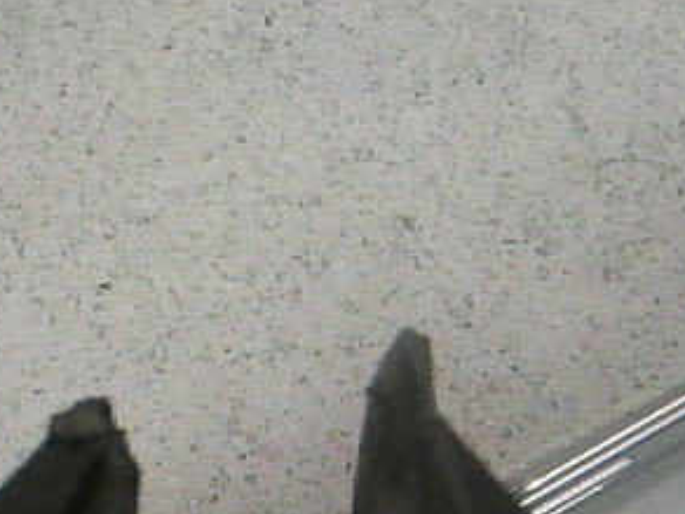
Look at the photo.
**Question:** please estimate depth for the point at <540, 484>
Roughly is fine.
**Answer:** 31 centimeters

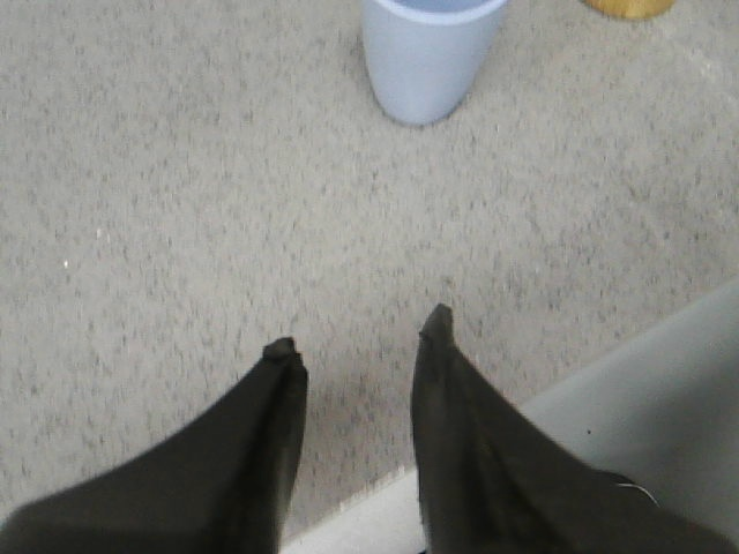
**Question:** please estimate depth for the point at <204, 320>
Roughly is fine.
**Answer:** 31 centimeters

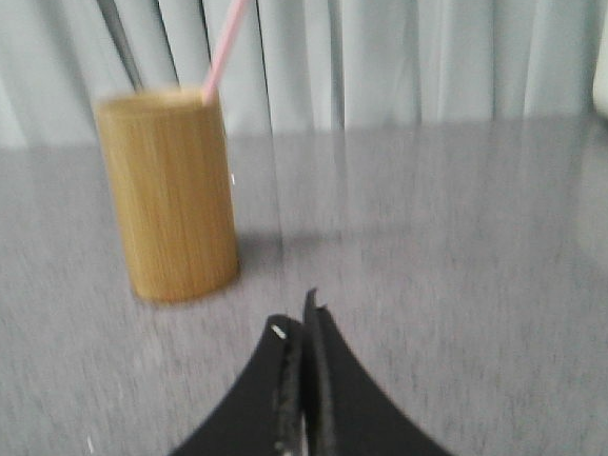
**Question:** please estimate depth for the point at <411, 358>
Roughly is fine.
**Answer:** 29 centimeters

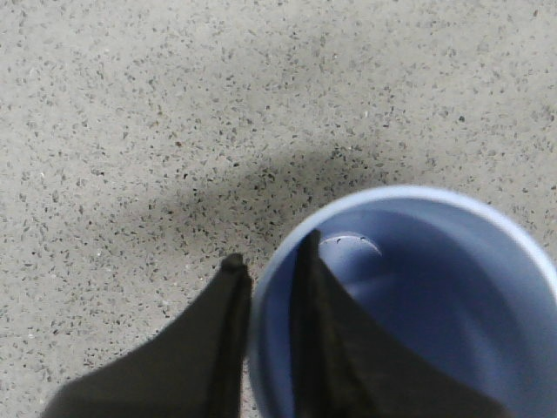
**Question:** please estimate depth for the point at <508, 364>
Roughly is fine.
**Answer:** 13 centimeters

